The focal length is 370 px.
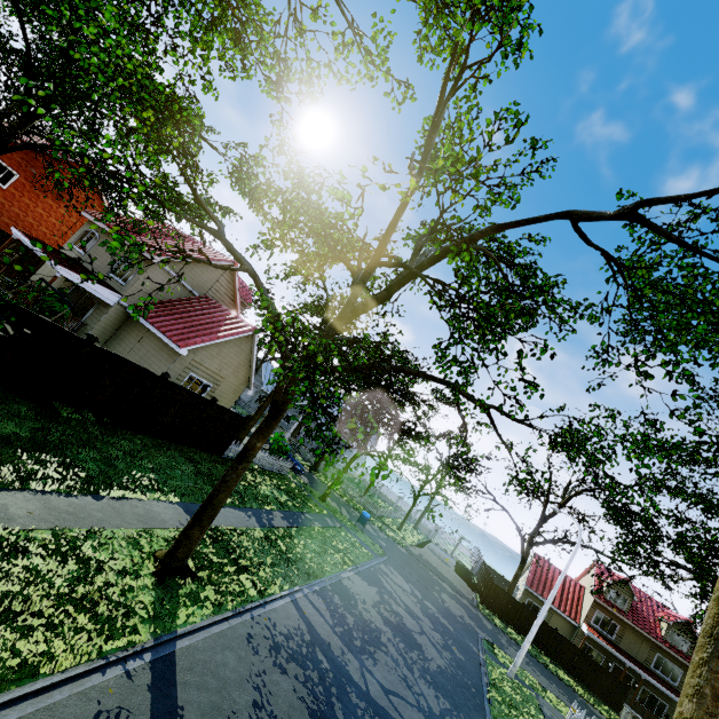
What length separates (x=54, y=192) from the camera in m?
28.3

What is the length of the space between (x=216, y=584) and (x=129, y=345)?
15566mm

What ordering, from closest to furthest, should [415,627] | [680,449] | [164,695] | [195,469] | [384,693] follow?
1. [164,695]
2. [680,449]
3. [384,693]
4. [195,469]
5. [415,627]

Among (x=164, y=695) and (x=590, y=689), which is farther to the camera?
(x=590, y=689)

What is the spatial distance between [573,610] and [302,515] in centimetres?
3277

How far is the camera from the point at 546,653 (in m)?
30.4

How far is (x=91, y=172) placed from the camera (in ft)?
53.2

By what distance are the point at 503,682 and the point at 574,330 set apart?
16876 millimetres

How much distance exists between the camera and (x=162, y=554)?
833cm

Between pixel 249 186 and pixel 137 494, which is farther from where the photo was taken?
pixel 249 186

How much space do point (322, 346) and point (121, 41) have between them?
5.38 metres

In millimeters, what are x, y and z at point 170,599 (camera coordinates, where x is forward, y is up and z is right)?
(7550, -4933, -3898)

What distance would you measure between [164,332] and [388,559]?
65.1 ft

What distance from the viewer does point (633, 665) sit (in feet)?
101

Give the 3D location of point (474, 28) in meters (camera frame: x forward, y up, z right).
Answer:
(4.49, 4.07, 1.41)

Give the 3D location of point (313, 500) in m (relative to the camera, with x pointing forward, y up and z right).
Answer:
(24.22, -9.33, -3.06)

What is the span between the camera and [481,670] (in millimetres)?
16686

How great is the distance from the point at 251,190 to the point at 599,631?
46.6m

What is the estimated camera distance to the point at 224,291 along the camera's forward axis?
25.3 metres

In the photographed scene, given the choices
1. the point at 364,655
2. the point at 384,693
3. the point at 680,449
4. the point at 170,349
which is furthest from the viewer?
the point at 170,349

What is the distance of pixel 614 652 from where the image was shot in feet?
103

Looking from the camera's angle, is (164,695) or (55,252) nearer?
(164,695)

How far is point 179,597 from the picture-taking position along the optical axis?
7.81 metres
